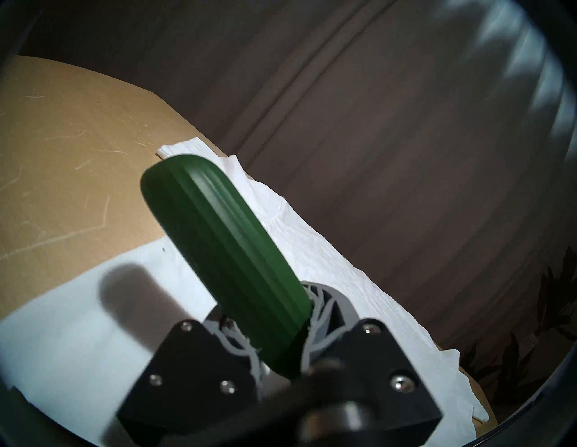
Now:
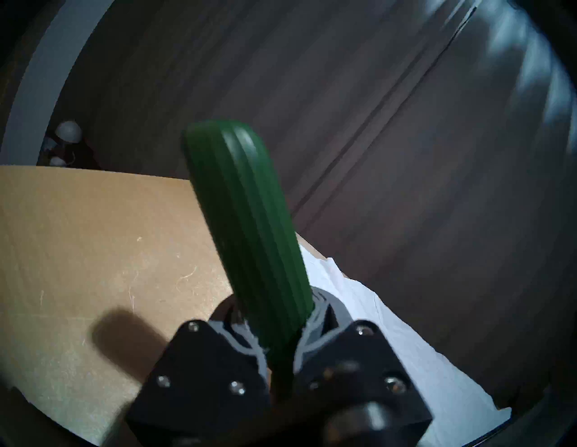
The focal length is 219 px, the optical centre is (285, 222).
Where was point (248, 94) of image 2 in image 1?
[195, 26]
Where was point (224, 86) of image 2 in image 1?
[172, 20]
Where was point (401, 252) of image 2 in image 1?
[344, 190]
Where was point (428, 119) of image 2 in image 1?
[377, 56]
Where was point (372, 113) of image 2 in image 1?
[320, 46]
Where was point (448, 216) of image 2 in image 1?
[393, 155]
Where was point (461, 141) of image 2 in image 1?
[410, 80]
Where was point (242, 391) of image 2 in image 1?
on the gripper
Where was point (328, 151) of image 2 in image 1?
[275, 83]
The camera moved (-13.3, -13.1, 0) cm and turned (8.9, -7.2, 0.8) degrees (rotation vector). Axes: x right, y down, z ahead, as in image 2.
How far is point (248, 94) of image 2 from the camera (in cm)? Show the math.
In image 1: (195, 26)
Lens distortion: too large to triangulate
Depth ≈ 104.8 cm
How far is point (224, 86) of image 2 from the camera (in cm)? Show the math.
In image 1: (172, 20)
Lens distortion: too large to triangulate
Depth ≈ 107.3 cm
